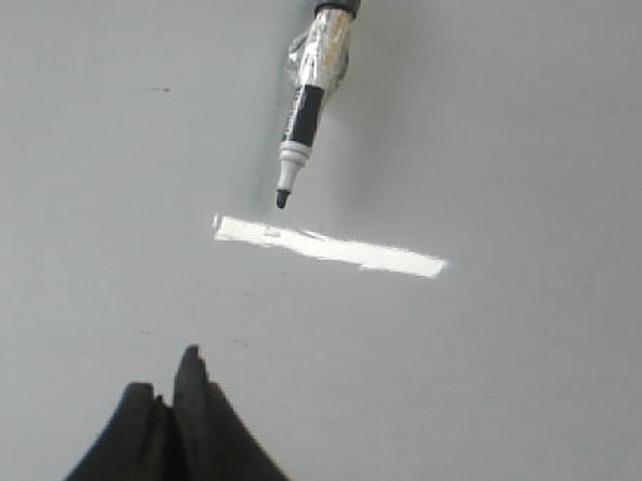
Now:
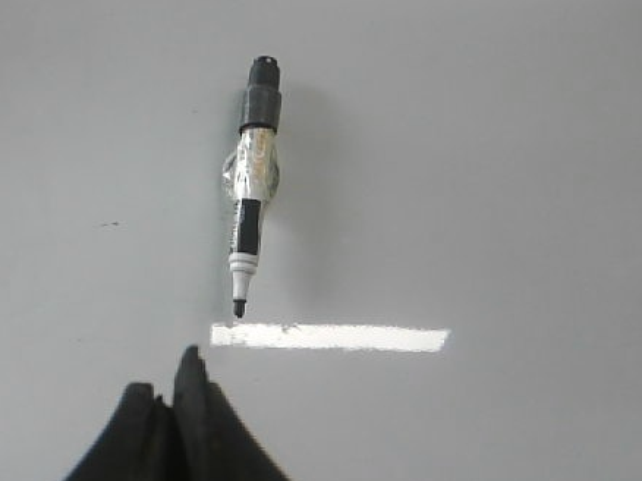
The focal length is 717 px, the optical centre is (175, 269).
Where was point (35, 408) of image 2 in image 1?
[56, 266]
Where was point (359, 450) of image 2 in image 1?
[372, 362]
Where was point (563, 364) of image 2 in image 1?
[596, 312]
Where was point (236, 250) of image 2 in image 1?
[290, 138]
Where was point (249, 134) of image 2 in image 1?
[326, 15]
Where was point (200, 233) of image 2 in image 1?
[252, 116]
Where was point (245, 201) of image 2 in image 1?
[308, 88]
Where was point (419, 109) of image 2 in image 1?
[512, 19]
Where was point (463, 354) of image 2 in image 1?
[498, 285]
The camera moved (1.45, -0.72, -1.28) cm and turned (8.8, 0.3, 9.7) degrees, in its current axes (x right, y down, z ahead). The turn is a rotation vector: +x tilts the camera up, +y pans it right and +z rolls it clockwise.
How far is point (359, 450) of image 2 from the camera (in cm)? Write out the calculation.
Same point in image 1: (372, 362)
Lens distortion: small
Corrected for the turn = (372, 362) rotated by (-8.8, -0.3, -9.7) degrees = (396, 441)
Shift in x = 396 - 359 = 37 px
Pixels from centre = 396 - 175 = 221 px
Depth = (focal length · move right - pixels from centre · move ahead) / shift = (717 · 1.45 - 221 · (-1.28)) / 37 = (1039.65 - (-282.88)) / 37 = 1322.53 / 37 = 35.7 cm
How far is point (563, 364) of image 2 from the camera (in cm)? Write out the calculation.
Same point in image 1: (596, 312)
Lens distortion: small
Corrected for the turn = (596, 312) rotated by (-8.8, -0.3, -9.7) degrees = (607, 351)
Shift in x = 607 - 563 = 44 px
Pixels from centre = 607 - 175 = 432 px
Depth = (focal length · move right - pixels from centre · move ahead) / shift = (717 · 1.45 - 432 · (-1.28)) / 44 = (1039.65 - (-552.96)) / 44 = 1592.61 / 44 = 36.2 cm
